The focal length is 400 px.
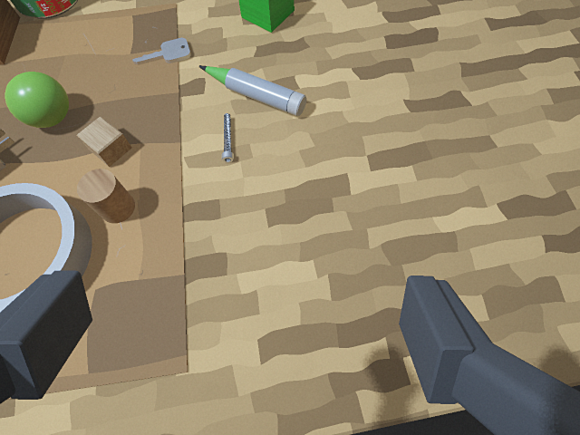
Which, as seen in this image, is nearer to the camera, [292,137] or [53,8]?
[292,137]

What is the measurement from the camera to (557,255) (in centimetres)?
27.3

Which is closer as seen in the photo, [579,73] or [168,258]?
[168,258]

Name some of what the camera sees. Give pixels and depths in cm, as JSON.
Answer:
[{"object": "key", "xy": [169, 53], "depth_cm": 35.7}, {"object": "marker", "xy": [259, 89], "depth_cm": 32.2}, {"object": "ball", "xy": [36, 100], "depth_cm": 29.8}, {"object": "bolt", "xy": [227, 152], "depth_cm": 30.6}, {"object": "block", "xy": [104, 140], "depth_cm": 29.8}, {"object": "cylinder", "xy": [106, 196], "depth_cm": 26.3}]

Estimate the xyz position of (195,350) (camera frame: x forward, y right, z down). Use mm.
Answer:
(254, -61, 85)

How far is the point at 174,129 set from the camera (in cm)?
32.6

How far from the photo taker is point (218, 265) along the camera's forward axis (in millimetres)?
277

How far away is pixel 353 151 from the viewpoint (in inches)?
12.34

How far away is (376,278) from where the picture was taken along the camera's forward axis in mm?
270

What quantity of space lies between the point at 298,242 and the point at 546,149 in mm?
207

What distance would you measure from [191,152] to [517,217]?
250mm

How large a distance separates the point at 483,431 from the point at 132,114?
1.15 meters

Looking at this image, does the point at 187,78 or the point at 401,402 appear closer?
the point at 401,402

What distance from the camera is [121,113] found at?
1.099 feet

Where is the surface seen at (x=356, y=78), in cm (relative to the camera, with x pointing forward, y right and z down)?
(34.5, 5.8, -12.1)

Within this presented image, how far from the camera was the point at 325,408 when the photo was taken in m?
0.24

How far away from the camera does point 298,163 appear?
12.22 inches

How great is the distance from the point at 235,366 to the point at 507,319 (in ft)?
0.58
